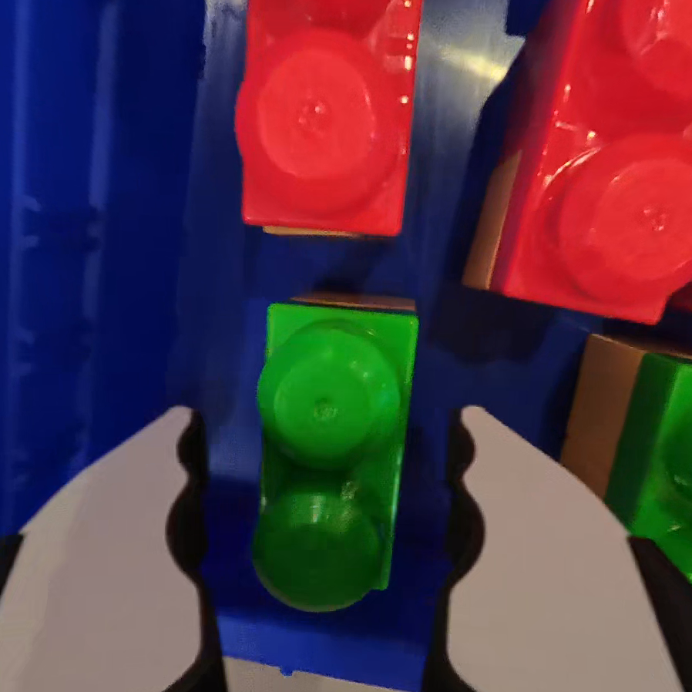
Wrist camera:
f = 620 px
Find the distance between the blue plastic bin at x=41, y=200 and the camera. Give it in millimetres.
The depth is 118 millimetres.
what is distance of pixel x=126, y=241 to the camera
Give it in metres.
Estimated at 0.154 metres.
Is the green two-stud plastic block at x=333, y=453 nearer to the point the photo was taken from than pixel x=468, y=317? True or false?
True.
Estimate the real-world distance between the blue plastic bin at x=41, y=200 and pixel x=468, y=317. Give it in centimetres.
About 11.7 centimetres, straight-line.
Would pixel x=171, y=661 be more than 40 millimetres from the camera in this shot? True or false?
True.
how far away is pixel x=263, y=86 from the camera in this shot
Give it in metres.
The camera is 0.108 metres from pixel x=263, y=86.
